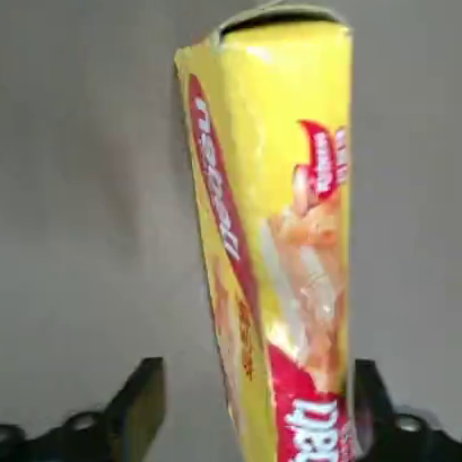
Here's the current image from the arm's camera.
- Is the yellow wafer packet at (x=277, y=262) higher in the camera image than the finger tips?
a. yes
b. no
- a
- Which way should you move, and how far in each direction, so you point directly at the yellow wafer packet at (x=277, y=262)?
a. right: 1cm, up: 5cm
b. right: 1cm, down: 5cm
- a
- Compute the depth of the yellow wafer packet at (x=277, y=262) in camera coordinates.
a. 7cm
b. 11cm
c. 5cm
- b
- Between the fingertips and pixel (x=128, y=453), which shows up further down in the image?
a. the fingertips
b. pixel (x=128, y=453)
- b
